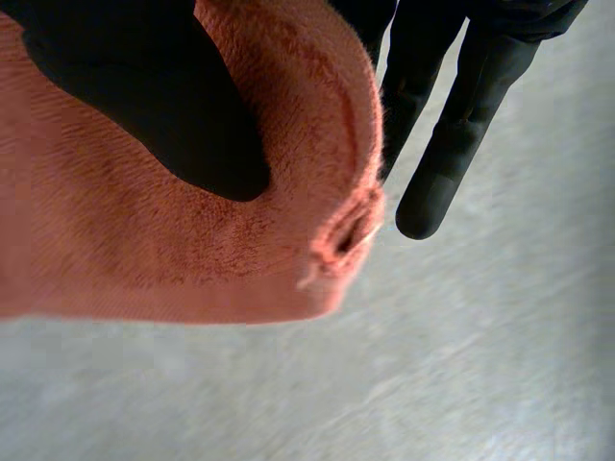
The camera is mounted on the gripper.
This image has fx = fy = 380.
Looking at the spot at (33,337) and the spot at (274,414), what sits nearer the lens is the spot at (33,337).
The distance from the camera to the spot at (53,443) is sixty centimetres.
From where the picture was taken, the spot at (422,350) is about ninety centimetres away.
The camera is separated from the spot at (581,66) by eighty-three centimetres.
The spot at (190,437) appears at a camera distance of seventy centimetres.
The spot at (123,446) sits sixty-six centimetres from the camera.
